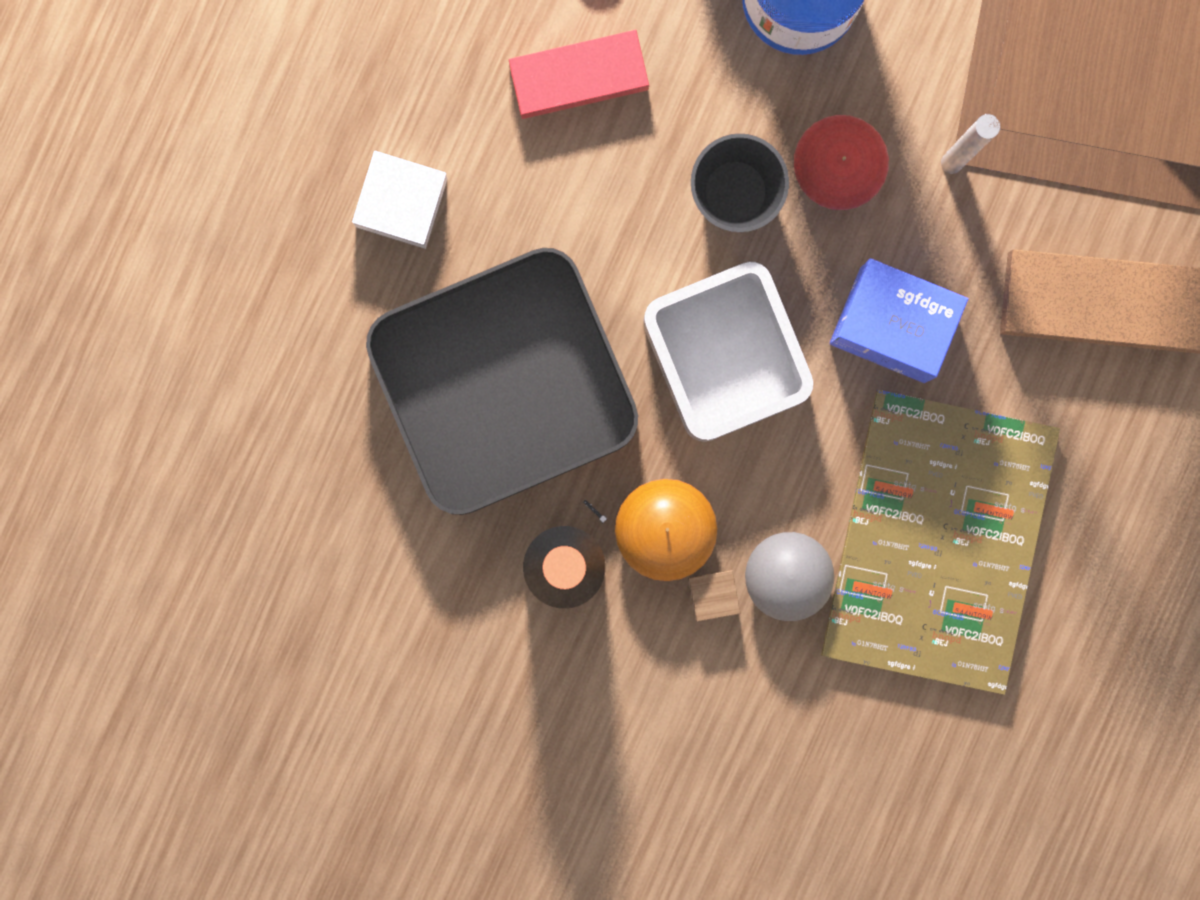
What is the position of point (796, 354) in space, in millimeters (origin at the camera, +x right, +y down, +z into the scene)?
(145, -71, 3661)

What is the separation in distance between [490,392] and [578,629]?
19.0 cm

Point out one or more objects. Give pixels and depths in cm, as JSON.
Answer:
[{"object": "ball", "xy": [789, 576], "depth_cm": 366.1}, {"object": "cup", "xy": [739, 182], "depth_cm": 373.0}]

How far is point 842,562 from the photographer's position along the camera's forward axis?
3.710 metres

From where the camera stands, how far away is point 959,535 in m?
3.710

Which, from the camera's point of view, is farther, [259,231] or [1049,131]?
[259,231]

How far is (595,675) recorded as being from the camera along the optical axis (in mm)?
3725

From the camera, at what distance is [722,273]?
3.662 meters

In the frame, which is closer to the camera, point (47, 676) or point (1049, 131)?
point (1049, 131)

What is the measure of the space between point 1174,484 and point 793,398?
1.002ft

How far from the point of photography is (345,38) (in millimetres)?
3734

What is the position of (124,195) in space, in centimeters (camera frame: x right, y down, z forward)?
(-35.8, -19.2, 373.0)

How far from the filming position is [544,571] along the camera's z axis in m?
3.496

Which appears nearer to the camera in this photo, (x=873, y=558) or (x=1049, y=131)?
(x=1049, y=131)

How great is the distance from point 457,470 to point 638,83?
321mm

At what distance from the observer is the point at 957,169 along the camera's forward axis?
3.695 m

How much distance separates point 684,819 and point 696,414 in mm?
305

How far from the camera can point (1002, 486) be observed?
3711 mm
